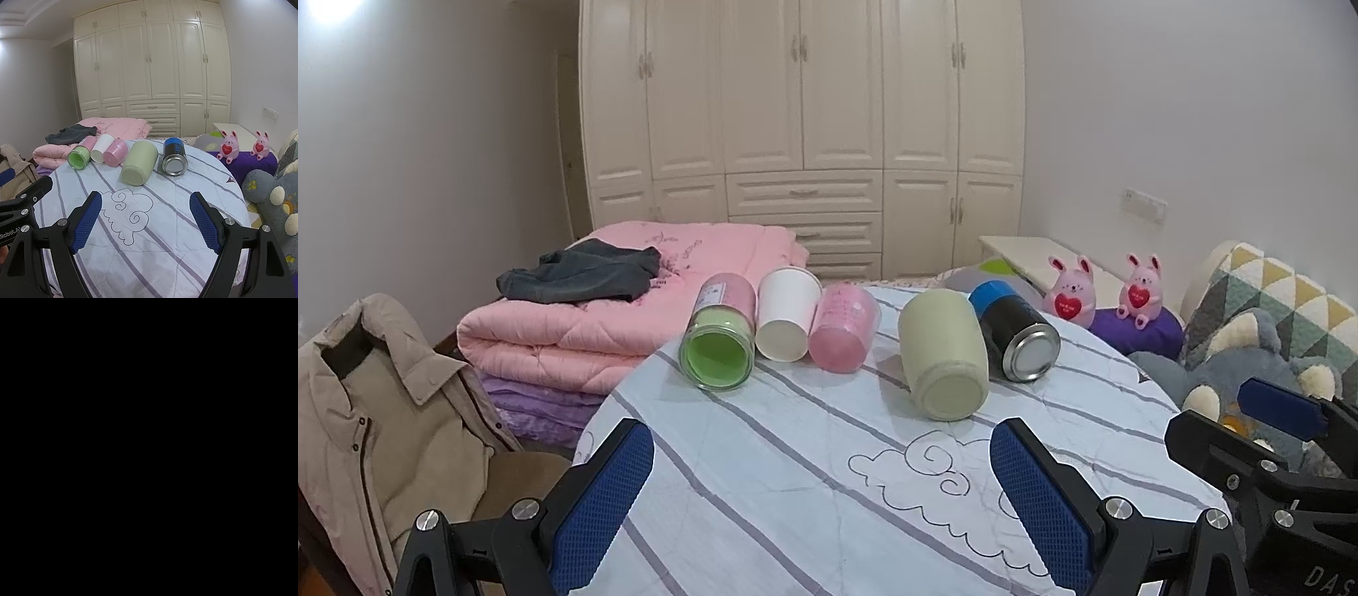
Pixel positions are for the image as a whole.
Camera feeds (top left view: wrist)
depth at the pale green cup at <140, 162>: 0.320 metres.
the dark blue-topped can at <174, 156> distance from viewpoint: 0.339 metres.
the pink cup at <116, 155> camera range: 0.396 metres.
less depth (the spot at pixel <114, 113> vs the white paper cup at <102, 151>): The white paper cup at <102, 151>.
